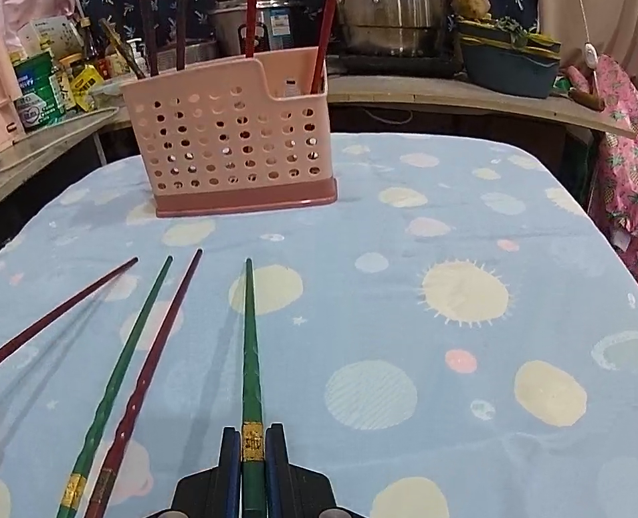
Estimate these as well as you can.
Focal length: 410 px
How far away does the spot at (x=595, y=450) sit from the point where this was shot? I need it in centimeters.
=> Roughly 16.5 centimeters.
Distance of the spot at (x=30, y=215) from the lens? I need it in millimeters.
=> That's 654 millimeters.
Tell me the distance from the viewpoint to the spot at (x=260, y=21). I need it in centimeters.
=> That's 90.0 centimeters.
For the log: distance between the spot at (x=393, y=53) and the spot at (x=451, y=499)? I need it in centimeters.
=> Looks like 92.4 centimeters.
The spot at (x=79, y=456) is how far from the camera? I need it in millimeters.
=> Around 176 millimeters.
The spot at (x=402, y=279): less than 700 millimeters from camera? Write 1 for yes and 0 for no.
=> 1
